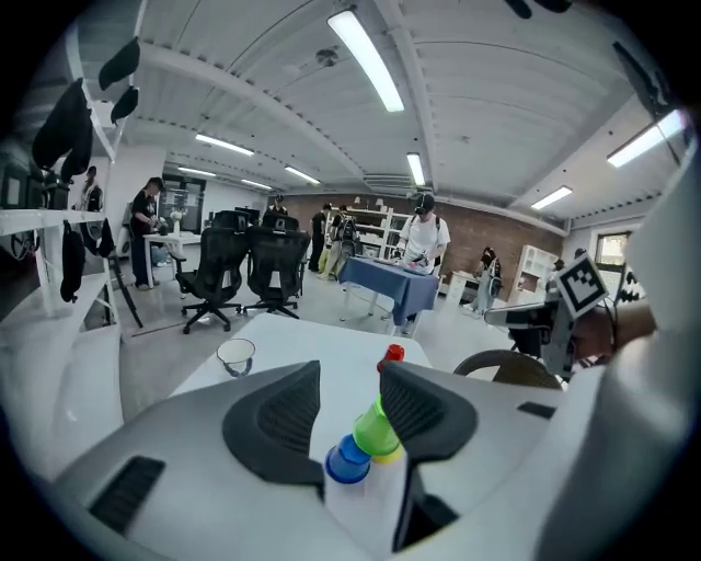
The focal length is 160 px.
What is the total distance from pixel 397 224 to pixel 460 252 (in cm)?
190.4

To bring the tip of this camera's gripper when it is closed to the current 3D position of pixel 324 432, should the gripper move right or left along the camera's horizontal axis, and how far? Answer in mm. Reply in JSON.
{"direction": "left", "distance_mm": 52}

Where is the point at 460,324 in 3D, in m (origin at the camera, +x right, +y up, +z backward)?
(1.988, -0.790, -2.560)

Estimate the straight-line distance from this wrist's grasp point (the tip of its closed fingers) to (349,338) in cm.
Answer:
48.2

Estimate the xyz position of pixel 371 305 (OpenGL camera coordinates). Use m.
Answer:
(0.334, -0.355, -2.341)

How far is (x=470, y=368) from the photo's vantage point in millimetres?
611

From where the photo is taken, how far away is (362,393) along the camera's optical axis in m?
0.347

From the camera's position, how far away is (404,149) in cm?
257.9

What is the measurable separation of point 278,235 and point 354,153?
10.465ft

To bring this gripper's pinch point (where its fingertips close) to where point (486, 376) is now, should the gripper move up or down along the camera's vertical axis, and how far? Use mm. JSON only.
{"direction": "down", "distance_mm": 1000}

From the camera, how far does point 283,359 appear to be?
404 millimetres

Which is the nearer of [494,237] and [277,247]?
[277,247]

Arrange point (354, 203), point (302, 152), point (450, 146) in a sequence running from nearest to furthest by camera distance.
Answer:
point (450, 146), point (302, 152), point (354, 203)

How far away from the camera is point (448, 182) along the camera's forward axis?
3.336 metres

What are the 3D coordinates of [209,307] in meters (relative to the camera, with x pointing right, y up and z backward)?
(-1.353, -0.263, -1.326)

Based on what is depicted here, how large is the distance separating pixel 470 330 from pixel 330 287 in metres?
2.676

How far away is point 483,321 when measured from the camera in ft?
9.328

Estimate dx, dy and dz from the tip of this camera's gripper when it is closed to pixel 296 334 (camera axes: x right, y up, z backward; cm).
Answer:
(-18.2, -12.8, -41.4)

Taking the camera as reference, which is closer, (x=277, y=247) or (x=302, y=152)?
(x=277, y=247)

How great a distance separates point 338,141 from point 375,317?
3.383 m

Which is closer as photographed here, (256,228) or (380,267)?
(256,228)

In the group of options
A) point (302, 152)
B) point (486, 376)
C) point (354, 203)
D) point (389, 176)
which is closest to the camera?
point (486, 376)

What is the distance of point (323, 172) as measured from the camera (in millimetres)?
4470

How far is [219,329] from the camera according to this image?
1.347 m

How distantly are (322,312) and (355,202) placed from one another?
149.87 inches

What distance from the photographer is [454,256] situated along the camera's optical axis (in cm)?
402.7

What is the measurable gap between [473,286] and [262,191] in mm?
7365
